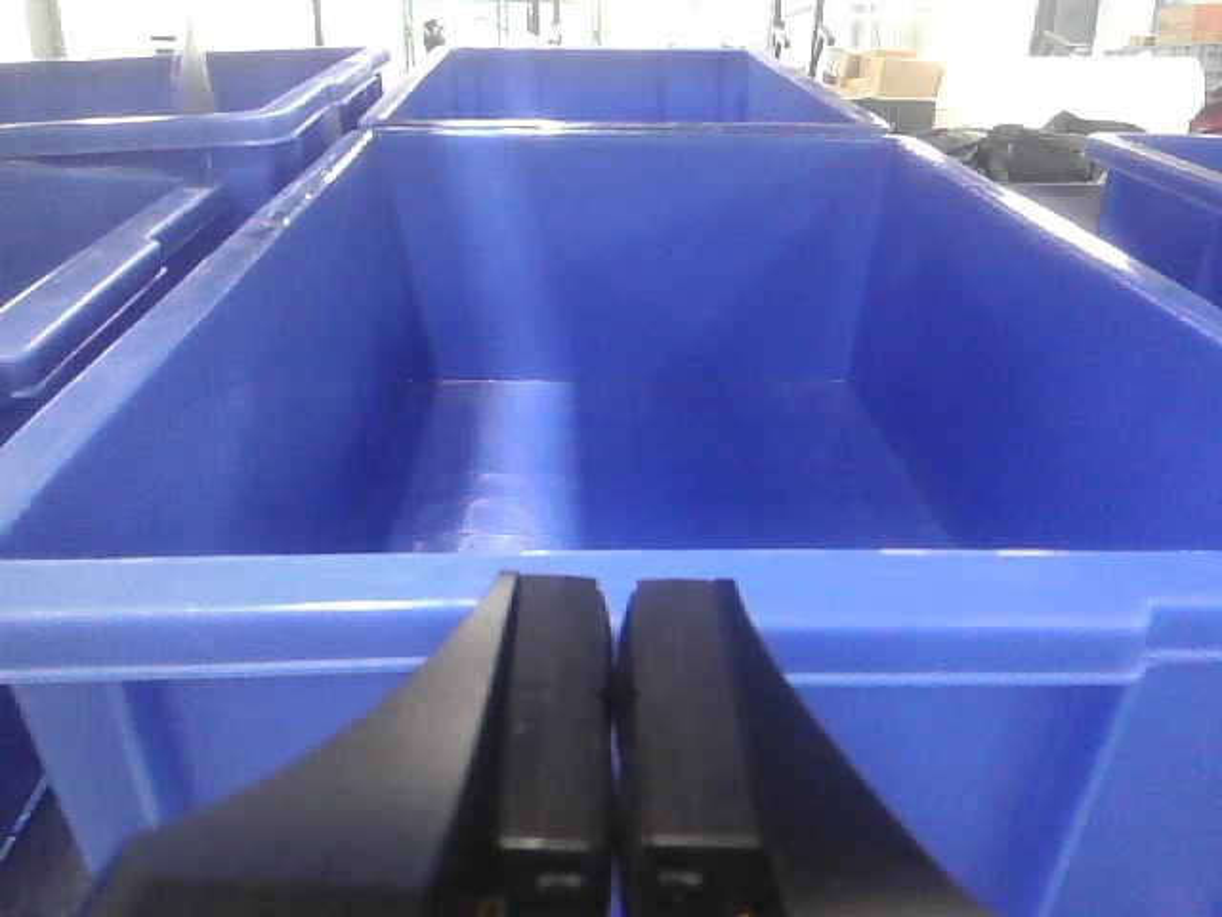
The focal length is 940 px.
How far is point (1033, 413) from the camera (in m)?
0.40
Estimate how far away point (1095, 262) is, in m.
0.37
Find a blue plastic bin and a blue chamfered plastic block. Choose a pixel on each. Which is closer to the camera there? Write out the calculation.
Blue plastic bin: at (472, 85), depth ~ 99.6 cm
Blue chamfered plastic block: at (333, 90), depth ~ 58.3 cm
Depths: 58.3 < 99.6
Answer: blue chamfered plastic block
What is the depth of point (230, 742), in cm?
18.1
